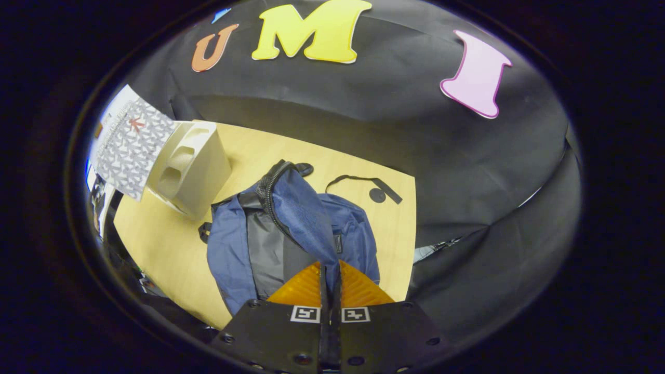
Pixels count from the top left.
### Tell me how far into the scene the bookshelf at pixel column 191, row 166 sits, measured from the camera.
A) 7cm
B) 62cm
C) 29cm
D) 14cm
C) 29cm

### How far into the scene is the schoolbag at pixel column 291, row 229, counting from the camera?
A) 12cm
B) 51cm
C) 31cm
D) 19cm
A) 12cm

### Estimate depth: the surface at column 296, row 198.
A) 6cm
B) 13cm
B) 13cm

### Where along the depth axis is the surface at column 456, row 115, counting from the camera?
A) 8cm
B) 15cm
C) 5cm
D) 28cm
D) 28cm

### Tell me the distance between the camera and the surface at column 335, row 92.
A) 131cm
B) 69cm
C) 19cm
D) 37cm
D) 37cm

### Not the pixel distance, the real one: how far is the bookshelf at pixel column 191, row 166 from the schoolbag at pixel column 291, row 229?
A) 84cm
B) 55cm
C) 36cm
C) 36cm

